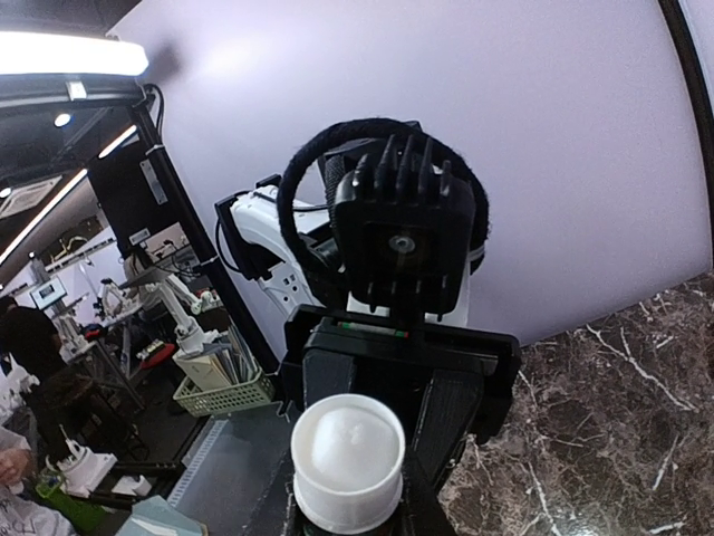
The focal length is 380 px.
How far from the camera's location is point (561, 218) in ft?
1.96

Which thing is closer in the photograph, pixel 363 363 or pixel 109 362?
pixel 363 363

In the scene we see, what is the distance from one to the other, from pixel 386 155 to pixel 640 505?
18.31 inches

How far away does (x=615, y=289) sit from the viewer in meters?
0.62

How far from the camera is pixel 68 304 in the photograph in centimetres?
277.7

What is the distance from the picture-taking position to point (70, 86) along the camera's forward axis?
431 millimetres

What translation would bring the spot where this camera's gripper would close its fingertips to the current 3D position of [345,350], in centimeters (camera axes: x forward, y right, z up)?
(5.0, -0.1, 2.1)

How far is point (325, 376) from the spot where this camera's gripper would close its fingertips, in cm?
4.6

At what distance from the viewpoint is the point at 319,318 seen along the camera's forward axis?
0.541 ft

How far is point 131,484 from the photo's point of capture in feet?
2.30

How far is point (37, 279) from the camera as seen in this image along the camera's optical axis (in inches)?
106.07

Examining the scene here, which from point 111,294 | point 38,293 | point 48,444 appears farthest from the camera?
point 111,294

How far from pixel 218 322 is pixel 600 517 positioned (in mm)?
1349

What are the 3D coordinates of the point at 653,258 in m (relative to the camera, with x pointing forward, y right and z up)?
(0.581, 0.598, 0.020)

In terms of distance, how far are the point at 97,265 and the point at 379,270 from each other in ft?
13.50

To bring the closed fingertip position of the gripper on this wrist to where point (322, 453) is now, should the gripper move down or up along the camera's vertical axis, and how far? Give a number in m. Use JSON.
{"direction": "up", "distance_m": 0.020}

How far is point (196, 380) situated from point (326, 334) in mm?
907

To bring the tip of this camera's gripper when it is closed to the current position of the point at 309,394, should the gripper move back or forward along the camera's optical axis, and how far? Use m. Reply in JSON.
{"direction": "forward", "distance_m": 0.040}

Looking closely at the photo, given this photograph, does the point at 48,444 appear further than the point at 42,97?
Yes

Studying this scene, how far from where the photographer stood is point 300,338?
6.50 inches

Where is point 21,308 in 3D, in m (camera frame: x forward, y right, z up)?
(2.101, -2.386, -0.292)

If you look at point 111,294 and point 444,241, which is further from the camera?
point 111,294

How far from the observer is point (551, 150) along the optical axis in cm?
56.0

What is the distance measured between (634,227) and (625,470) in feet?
1.48

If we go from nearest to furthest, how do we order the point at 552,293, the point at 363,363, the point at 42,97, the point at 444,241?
the point at 444,241 < the point at 363,363 < the point at 42,97 < the point at 552,293

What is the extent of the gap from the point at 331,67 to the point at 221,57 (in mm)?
208

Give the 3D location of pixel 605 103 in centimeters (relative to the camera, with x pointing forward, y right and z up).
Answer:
(51.0, 44.3, 28.3)
